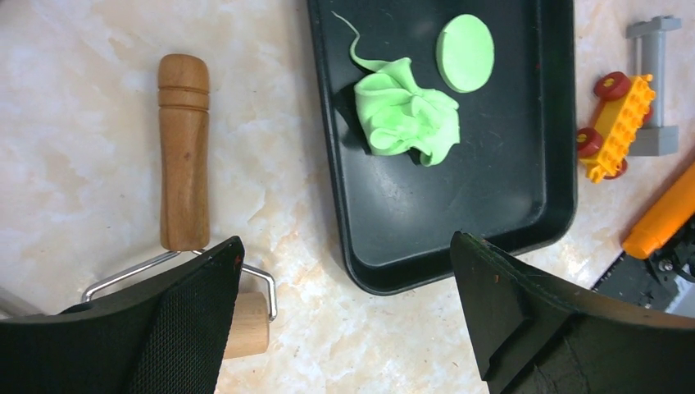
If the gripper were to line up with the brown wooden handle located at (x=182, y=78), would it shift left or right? left
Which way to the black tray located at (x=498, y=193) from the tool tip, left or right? right
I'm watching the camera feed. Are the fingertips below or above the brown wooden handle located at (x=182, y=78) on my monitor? below
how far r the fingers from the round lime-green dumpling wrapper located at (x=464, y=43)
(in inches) 8.9
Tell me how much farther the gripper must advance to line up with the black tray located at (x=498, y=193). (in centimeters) 13.5
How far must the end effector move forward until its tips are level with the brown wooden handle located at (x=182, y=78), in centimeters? 10.0
